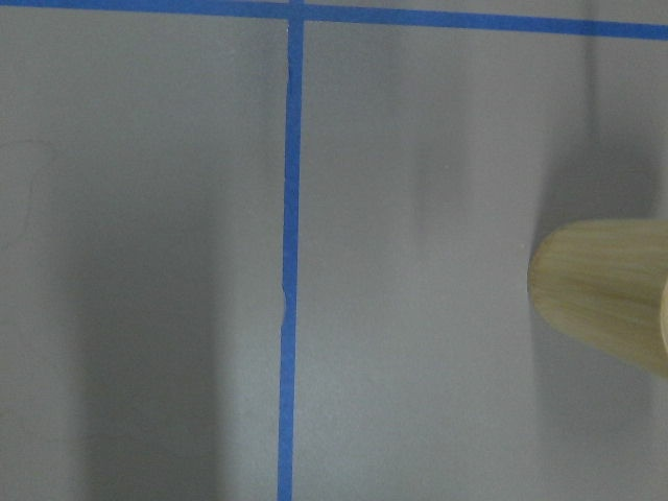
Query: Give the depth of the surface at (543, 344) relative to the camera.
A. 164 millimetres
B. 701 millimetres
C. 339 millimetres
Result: C.
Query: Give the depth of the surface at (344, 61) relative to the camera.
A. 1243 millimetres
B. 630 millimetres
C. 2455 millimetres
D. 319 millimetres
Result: D.
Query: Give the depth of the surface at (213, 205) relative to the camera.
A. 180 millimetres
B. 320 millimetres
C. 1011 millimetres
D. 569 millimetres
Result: B.
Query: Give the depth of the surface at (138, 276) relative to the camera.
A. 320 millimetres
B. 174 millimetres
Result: A.
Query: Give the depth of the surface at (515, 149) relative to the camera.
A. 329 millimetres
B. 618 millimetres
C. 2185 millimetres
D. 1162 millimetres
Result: A.
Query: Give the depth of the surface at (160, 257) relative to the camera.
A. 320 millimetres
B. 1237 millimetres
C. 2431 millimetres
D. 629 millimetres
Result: A.
